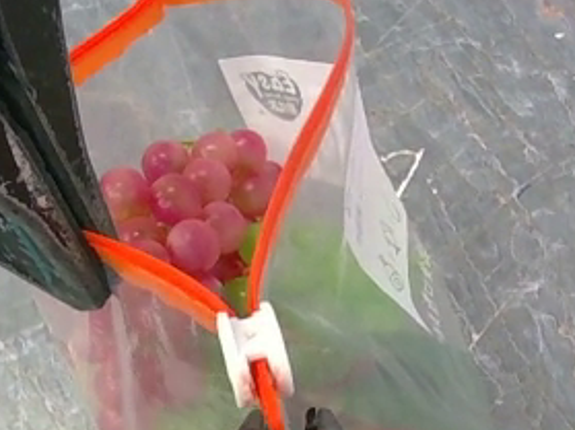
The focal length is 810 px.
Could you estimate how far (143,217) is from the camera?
27.8 cm

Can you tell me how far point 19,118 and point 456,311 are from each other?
31.4 cm

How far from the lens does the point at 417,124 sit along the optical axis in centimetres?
47.7

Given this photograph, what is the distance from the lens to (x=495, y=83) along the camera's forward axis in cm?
49.1

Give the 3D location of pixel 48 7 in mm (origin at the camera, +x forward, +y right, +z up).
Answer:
(134, -38, 33)

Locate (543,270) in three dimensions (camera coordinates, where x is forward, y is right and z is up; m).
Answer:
(0.428, 0.137, -0.030)

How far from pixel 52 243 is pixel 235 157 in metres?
0.156

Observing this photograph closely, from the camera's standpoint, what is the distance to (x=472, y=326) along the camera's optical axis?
16.25 inches

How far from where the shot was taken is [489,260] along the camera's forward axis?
43.2cm

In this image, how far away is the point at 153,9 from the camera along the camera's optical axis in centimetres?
28.6

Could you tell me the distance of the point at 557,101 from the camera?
0.483 meters

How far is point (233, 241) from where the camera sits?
0.920 ft

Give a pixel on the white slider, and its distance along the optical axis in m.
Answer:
[256, 354], 0.129 m
